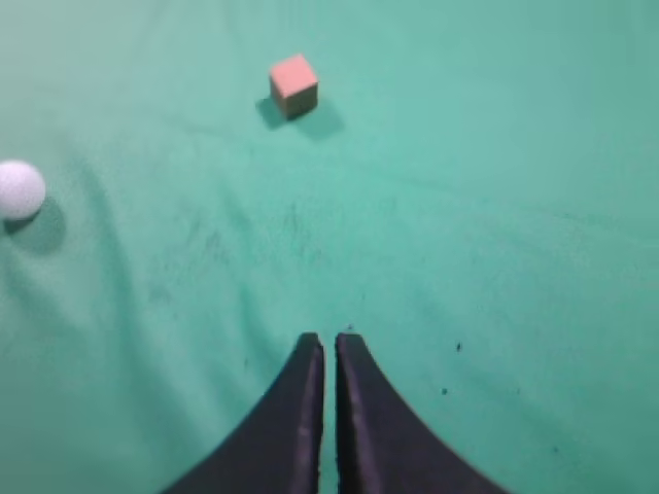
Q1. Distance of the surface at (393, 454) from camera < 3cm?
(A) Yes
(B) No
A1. B

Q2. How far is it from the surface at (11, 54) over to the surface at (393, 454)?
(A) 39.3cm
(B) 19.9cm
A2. A

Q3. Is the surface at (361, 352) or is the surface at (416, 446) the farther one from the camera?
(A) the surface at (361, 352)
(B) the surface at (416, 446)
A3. A

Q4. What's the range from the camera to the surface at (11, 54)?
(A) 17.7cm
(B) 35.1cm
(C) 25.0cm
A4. B

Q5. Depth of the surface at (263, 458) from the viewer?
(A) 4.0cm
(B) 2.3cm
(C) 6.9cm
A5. C

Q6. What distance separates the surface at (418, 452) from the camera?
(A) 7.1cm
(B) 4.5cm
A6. A

